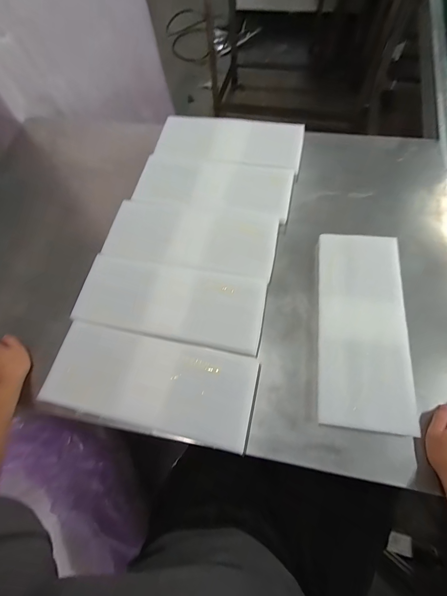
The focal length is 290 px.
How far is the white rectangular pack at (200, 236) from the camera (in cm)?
63.9
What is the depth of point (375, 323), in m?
0.538
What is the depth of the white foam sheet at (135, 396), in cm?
54.2
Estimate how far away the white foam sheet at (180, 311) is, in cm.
59.0
